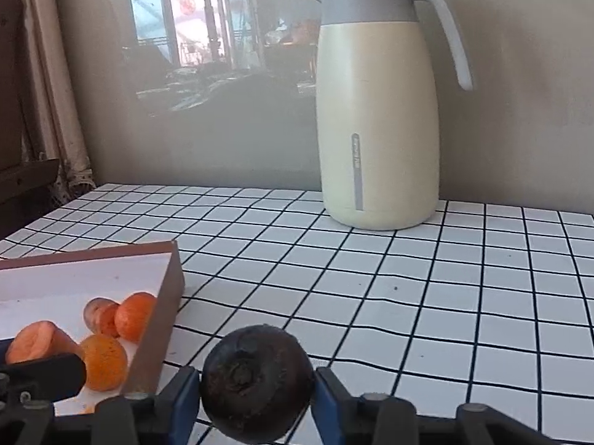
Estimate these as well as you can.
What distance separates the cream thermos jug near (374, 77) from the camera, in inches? 15.6 in
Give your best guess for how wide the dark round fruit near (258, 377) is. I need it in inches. 1.3 in
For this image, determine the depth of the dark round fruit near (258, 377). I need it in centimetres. 13.3 cm
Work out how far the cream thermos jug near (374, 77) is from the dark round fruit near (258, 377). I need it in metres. 0.356 m
